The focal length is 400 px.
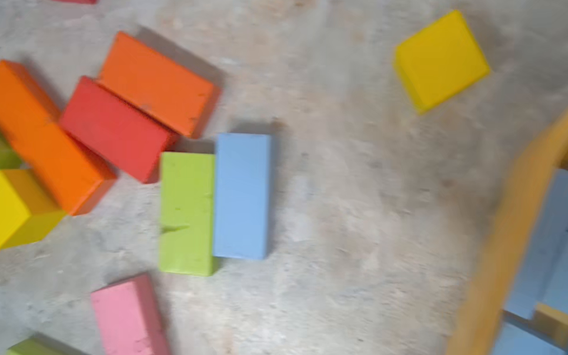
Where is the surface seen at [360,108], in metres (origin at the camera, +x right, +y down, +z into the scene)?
(0.040, -0.033, 0.204)

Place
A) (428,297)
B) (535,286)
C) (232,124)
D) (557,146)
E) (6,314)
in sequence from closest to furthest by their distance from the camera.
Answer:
(557,146) → (535,286) → (428,297) → (232,124) → (6,314)

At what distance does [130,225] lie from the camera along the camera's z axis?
0.238m

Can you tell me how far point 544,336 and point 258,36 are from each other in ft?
0.655

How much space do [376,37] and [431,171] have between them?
7.0cm

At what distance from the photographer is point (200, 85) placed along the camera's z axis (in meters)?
0.209

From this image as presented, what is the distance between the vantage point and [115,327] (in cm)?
22.6

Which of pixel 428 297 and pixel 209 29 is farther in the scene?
pixel 209 29

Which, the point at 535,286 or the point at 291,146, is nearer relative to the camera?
the point at 535,286

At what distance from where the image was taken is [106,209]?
0.241 meters

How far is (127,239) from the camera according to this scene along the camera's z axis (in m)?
0.238

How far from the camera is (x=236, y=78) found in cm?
22.0

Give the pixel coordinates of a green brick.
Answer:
[186,212]

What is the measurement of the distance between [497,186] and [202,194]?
0.150 meters

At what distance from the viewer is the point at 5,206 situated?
221mm

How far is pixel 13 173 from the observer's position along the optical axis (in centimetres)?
22.7

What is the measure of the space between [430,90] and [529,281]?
0.283 ft

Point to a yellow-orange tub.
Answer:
(494,259)

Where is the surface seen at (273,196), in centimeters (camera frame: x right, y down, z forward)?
(-0.5, 1.0, 21.7)
